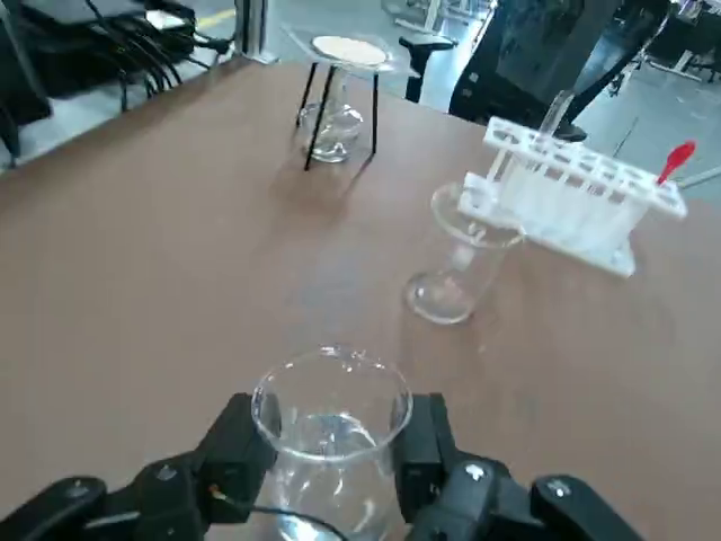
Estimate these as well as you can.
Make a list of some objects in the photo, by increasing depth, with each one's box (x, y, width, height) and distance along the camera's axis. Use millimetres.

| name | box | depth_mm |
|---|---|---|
| red plastic dropper | [657, 141, 39, 44] | 467 |
| white test tube rack | [459, 117, 228, 160] | 502 |
| clear glass flask | [300, 69, 63, 93] | 527 |
| black office chair | [400, 0, 269, 141] | 1318 |

